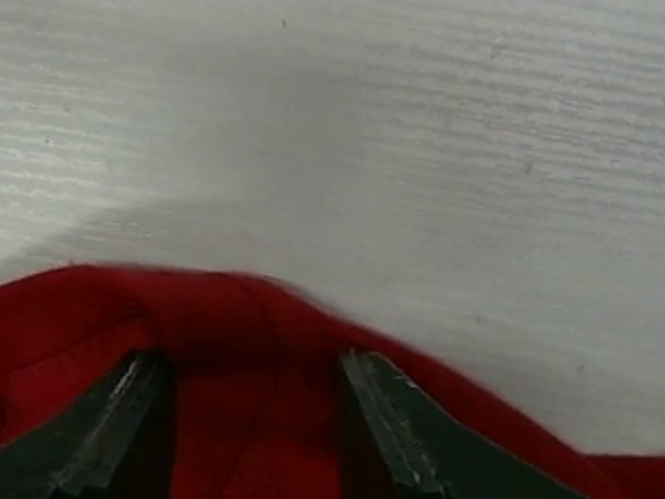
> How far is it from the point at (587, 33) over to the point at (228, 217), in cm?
Straight line: 7.0 cm.
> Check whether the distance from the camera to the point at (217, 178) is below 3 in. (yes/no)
No.
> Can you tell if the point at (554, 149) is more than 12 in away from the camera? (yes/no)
No.
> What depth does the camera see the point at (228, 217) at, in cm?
Close to 15.4 cm.
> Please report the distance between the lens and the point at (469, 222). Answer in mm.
The camera is 158 mm from the point at (469, 222).
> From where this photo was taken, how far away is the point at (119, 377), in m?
0.123 m, roughly.
